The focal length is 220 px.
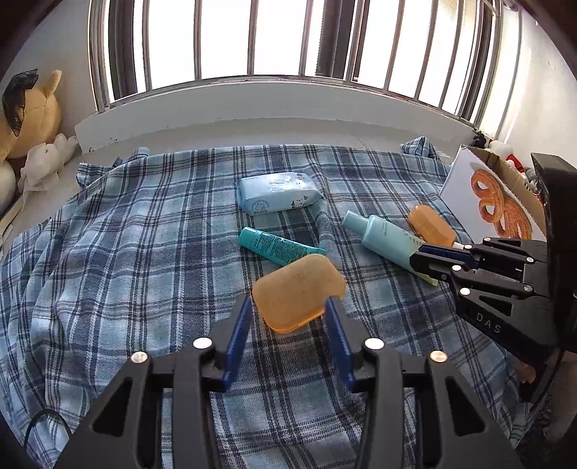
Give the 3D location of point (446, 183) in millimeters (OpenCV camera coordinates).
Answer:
(234, -88, 257)

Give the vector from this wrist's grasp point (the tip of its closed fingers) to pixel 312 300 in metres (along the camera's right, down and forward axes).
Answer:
(0.016, 0.003, 0.013)

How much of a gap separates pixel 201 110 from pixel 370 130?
38.3 cm

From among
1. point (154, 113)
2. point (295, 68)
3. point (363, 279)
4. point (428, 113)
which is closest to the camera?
point (363, 279)

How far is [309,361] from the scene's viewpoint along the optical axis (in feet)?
0.435

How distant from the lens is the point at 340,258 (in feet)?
0.622

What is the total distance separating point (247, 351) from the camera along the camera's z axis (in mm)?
134

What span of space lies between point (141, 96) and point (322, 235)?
19.75 inches

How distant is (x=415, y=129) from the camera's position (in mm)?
504

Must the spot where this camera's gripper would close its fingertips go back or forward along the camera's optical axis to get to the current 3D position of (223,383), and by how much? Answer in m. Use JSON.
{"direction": "back", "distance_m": 0.069}

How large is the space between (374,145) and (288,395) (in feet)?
1.414

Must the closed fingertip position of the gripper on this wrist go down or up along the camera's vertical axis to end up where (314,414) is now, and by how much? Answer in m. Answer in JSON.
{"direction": "down", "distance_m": 0.072}

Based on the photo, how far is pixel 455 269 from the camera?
127mm

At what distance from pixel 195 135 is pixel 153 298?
1.102 feet

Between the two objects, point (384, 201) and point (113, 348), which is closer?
point (113, 348)

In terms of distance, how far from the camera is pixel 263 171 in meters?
0.273

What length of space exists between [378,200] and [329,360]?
7.81 inches

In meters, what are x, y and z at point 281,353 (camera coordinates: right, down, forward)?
(-0.005, 0.073, 0.135)

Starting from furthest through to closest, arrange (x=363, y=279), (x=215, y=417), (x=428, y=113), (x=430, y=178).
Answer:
(x=428, y=113)
(x=430, y=178)
(x=363, y=279)
(x=215, y=417)

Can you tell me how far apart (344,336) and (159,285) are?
150 millimetres

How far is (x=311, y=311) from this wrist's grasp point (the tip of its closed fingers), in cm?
2.1

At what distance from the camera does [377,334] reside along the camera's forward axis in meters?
0.147

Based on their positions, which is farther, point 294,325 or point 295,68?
point 295,68

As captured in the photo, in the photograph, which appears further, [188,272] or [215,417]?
[188,272]

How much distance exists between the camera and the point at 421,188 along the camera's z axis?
0.291m

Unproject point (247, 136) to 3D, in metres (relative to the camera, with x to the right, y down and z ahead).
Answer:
(-0.074, -0.192, 0.360)

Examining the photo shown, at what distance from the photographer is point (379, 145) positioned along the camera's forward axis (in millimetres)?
386
